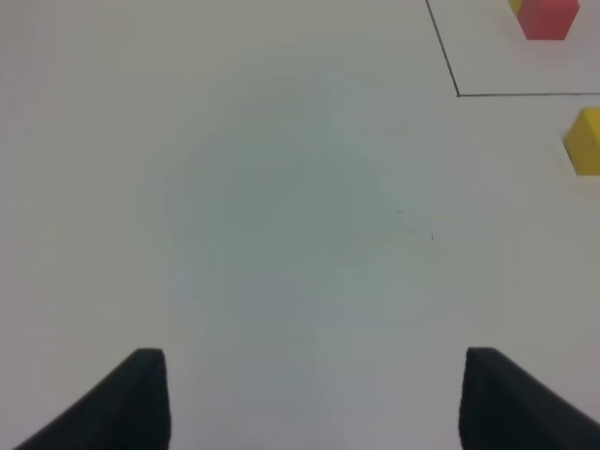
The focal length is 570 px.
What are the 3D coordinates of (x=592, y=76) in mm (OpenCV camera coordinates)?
(270, -134, 530)

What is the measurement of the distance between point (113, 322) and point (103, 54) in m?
0.273

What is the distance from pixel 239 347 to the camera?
14.35 inches

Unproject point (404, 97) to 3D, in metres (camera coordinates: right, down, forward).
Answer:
(0.094, -0.111, 0.507)

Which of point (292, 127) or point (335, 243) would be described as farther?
point (292, 127)

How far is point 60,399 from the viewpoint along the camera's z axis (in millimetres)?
341

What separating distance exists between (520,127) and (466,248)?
14.1cm

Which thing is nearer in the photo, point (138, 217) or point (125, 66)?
point (138, 217)

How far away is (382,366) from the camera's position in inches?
14.19

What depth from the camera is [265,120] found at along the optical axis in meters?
0.484

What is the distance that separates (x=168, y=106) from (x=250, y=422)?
0.278 meters

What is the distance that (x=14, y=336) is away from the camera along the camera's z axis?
14.32 inches

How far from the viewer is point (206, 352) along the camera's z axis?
1.186 feet

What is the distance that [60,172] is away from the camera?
1.455 ft

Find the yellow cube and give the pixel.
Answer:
(586, 141)

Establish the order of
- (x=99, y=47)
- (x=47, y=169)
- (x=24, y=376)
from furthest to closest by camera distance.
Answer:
(x=99, y=47)
(x=47, y=169)
(x=24, y=376)

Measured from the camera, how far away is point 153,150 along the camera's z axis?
0.460 metres

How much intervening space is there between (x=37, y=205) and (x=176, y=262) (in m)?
0.117
